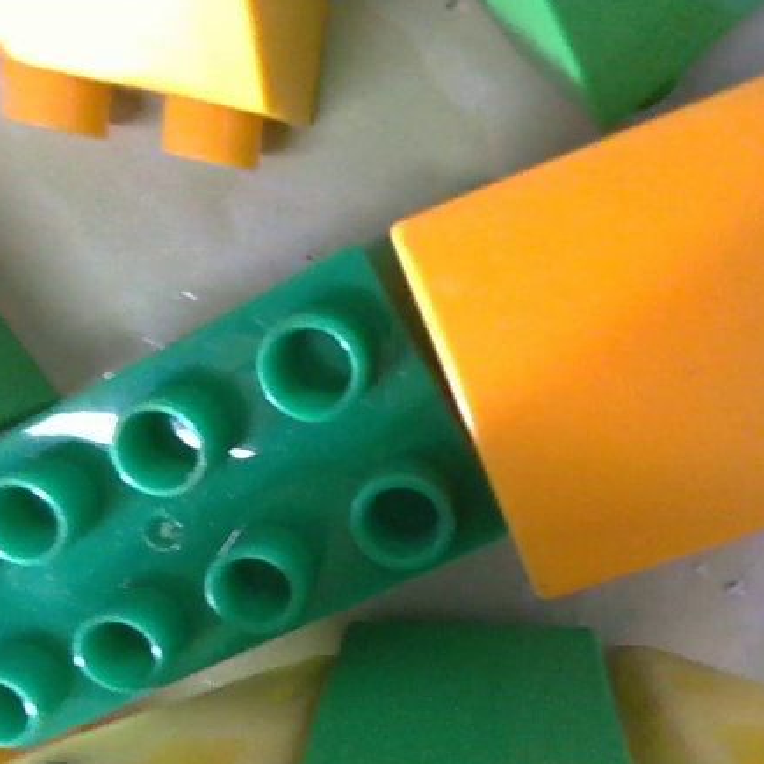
To center the gripper's aim on the green lego at (278, 468), which vertical direction in the camera picture?
up
To center the gripper's aim on the yellow-orange lego at (719, 325), which vertical direction in the camera picture?
up
left or right for the yellow-orange lego at (719, 325)
right
Tell me whether the green lego at (278, 468) sits left of the fingers. True or false?
True.
